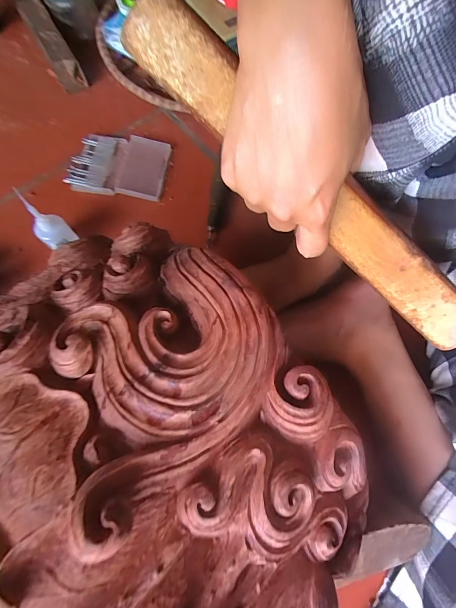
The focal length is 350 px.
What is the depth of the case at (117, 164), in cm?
51.4
